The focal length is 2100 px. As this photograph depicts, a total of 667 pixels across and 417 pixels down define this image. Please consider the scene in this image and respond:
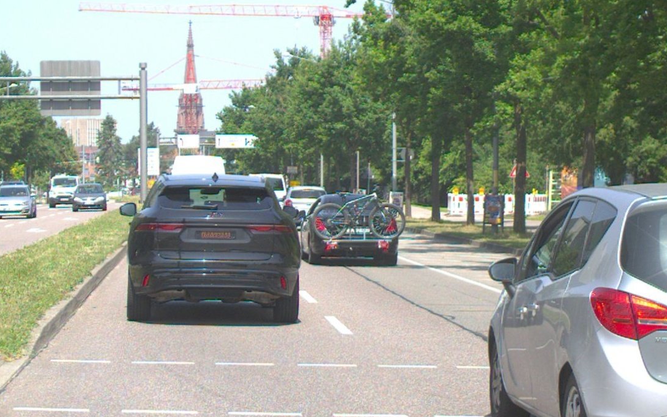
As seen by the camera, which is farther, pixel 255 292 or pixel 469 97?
pixel 469 97

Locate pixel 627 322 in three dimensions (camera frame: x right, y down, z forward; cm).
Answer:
(140, 54, 1010)

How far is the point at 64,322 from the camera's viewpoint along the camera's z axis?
20271 mm

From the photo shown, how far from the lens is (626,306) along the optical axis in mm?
10136

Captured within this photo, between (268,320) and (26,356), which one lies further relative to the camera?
(268,320)

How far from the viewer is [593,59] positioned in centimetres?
4147

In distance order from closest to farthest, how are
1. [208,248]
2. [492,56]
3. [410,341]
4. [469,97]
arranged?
[410,341], [208,248], [492,56], [469,97]

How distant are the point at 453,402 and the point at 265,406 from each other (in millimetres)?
1495

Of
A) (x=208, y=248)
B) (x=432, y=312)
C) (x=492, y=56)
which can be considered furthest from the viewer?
(x=492, y=56)

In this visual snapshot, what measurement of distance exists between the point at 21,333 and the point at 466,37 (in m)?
38.2

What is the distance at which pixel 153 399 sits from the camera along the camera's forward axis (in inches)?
586

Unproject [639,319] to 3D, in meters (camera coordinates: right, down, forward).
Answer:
(1.46, 0.52, 10.10)

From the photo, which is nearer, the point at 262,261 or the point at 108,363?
the point at 108,363

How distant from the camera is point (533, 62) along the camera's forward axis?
55.3 meters

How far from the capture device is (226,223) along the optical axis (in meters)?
22.2

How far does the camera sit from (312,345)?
20.0m

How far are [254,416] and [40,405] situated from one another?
1499 mm

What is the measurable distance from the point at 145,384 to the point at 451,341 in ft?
18.8

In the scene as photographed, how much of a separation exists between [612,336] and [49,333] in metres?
9.66

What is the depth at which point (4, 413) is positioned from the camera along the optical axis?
536 inches

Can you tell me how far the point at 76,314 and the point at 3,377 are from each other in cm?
576

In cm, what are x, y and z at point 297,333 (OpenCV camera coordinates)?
(-37, 127, 2153)

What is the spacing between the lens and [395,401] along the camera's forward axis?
15120 mm
